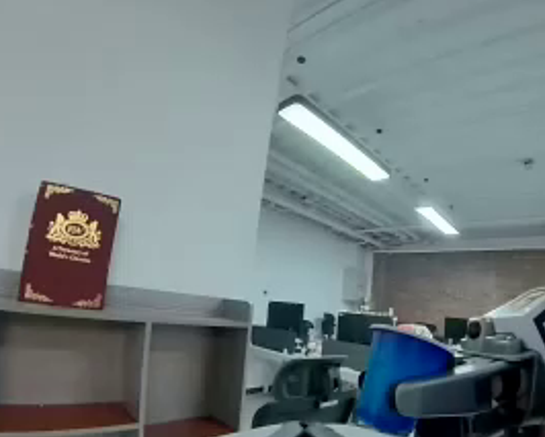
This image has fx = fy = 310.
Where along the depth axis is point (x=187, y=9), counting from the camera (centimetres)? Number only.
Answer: 88.5
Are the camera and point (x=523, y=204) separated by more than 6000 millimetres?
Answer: Nope.
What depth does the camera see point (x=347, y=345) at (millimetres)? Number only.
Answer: 2569
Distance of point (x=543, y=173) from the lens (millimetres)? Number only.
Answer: 2653
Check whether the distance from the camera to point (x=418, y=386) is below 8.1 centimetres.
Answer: Nope.
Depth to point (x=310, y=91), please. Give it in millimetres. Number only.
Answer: 2396
